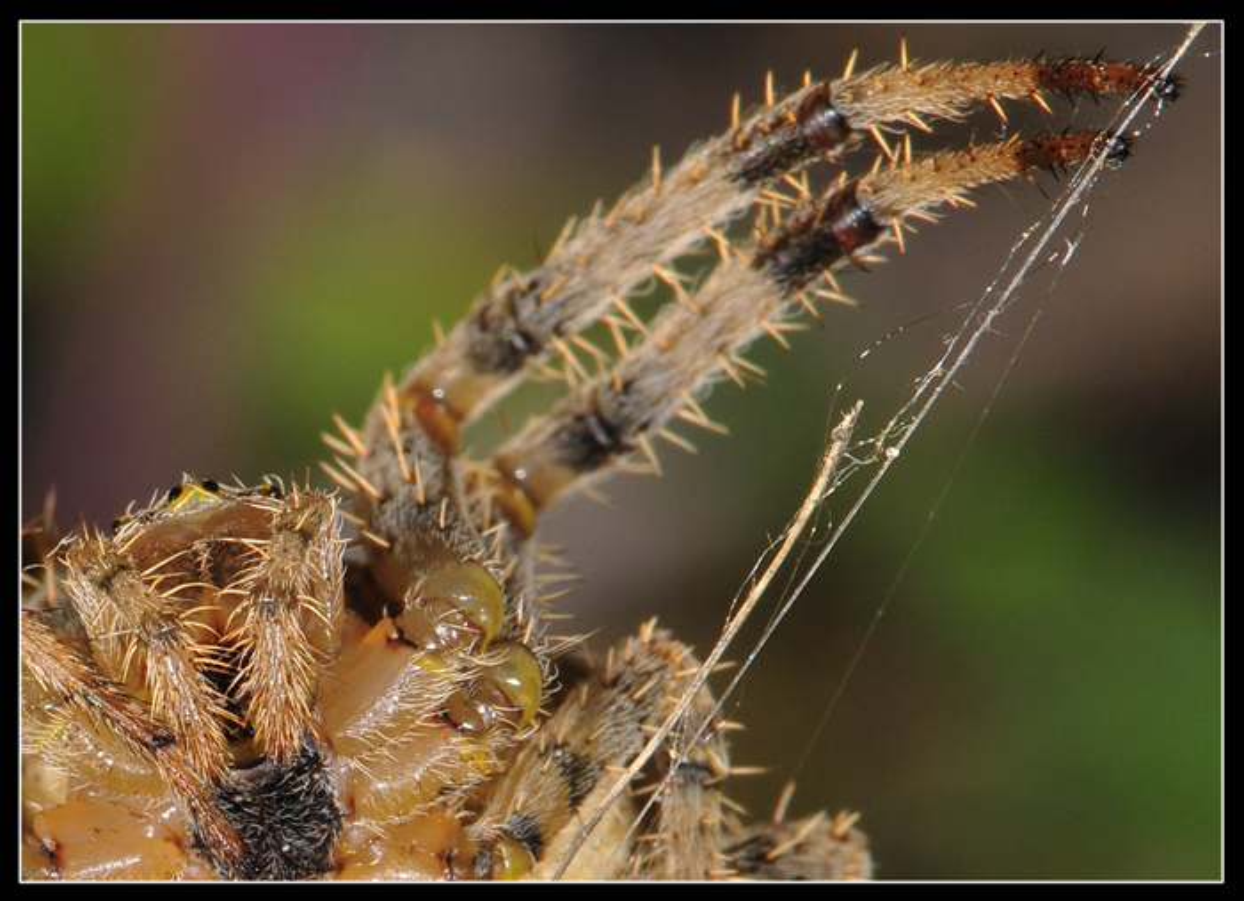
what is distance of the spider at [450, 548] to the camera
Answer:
The z-distance from the camera to the spider at [450, 548] is 0.7 inches.
